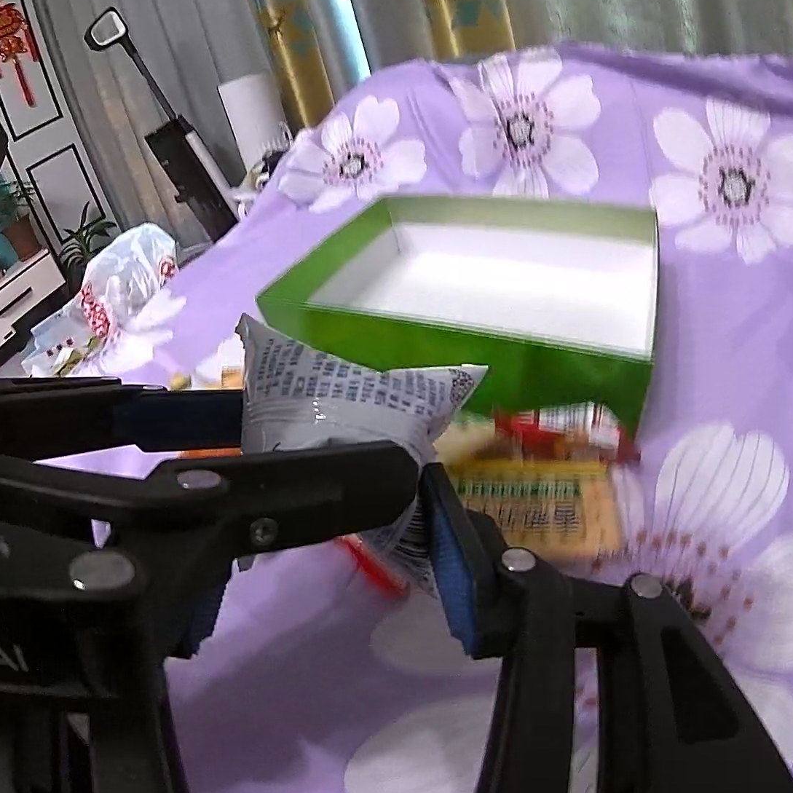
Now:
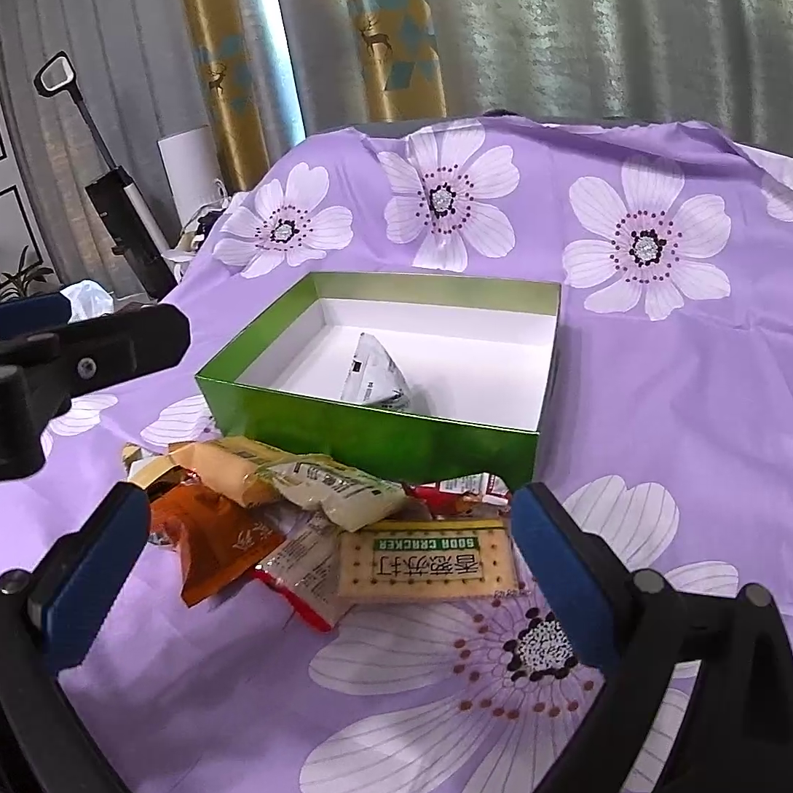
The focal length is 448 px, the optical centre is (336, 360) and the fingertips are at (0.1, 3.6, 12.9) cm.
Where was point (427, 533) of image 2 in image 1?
[521, 478]
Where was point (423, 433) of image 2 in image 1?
[516, 359]
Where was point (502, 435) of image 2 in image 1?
[608, 363]
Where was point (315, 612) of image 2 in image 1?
[384, 572]
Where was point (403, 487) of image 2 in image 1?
[493, 419]
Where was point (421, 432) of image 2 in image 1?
[514, 357]
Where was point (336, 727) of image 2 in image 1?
[396, 713]
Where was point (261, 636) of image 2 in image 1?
[320, 600]
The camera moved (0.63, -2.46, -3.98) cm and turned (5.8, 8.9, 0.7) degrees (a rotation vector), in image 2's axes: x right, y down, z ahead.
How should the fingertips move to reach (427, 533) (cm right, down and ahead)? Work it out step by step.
In image 1: (521, 478)
Lens distortion: too large to triangulate
Depth ≈ 24.2 cm
Right of the camera ≈ 5.3 cm
Down from the camera ≈ 10.0 cm
From the fingertips = (right, down, depth) - fingertips = (5.3, 10.0, 24.2) - (0.1, 3.6, 12.9) = (5.2, 6.4, 11.3) cm
Between the fingers? no
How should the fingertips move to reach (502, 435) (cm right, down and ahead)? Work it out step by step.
In image 1: (608, 363)
Lens distortion: too large to triangulate
Depth ≈ 23.8 cm
Right of the camera ≈ 9.4 cm
Down from the camera ≈ 4.2 cm
From the fingertips = (right, down, depth) - fingertips = (9.4, 4.2, 23.8) - (0.1, 3.6, 12.9) = (9.3, 0.6, 10.9) cm
Between the fingers? no
